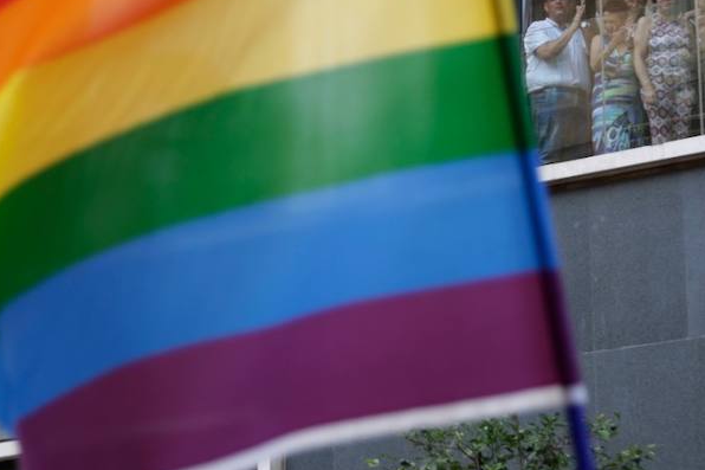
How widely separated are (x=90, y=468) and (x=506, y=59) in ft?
4.33

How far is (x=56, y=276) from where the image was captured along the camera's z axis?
5.19 metres

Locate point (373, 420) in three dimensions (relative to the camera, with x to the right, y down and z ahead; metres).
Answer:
(0.05, 0.41, 4.79)

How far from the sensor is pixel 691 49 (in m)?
14.8

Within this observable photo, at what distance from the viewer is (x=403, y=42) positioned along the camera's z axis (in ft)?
16.7

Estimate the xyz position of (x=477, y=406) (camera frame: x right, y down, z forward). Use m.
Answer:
(0.27, 0.38, 4.71)

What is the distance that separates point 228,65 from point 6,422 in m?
1.01

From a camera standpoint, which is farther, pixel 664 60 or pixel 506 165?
pixel 664 60

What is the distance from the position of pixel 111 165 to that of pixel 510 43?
1.02 m

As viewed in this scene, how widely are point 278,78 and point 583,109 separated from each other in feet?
33.5

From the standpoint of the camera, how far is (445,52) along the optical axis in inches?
198

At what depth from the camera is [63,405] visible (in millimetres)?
5052

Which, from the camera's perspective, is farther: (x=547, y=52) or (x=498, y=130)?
(x=547, y=52)

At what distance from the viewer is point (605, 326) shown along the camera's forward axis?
14.6 m

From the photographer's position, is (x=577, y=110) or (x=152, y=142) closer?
(x=152, y=142)

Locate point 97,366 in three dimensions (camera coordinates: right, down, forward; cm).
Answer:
(-59, 30, 505)

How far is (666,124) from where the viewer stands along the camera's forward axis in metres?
14.7

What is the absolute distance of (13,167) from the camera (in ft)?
17.3

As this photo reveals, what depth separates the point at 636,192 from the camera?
14.6 m

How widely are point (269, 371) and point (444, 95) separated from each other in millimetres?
756

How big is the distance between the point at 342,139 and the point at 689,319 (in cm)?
937
